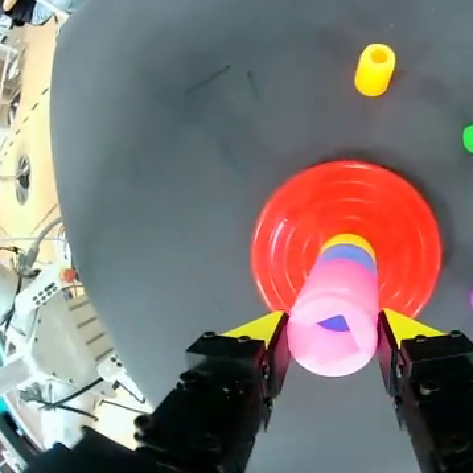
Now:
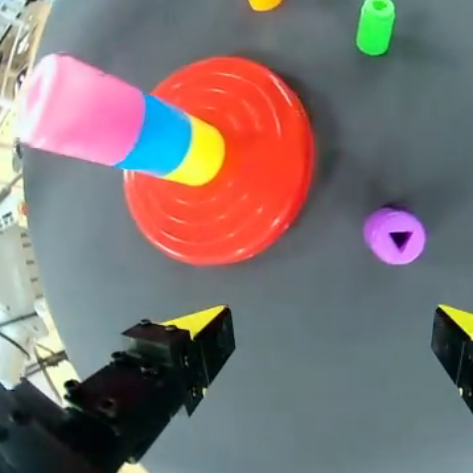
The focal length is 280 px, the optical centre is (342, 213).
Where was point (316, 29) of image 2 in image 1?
[427, 124]
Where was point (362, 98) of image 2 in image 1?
[471, 195]
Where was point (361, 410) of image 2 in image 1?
hidden
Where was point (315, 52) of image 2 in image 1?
[430, 150]
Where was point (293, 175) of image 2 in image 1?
[433, 272]
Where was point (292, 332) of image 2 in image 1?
hidden
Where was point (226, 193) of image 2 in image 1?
[381, 292]
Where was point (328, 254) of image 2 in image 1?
[447, 318]
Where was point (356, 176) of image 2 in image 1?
[467, 260]
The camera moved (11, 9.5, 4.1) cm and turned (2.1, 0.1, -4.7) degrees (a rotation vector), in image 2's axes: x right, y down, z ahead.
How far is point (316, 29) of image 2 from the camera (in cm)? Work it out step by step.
Same point in image 1: (427, 124)
Lens distortion: too large to triangulate
Depth by eye ≈ 20.8 cm
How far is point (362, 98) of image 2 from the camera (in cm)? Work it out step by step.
Same point in image 1: (471, 195)
Lens distortion: too large to triangulate
Depth by eye ≈ 21.1 cm
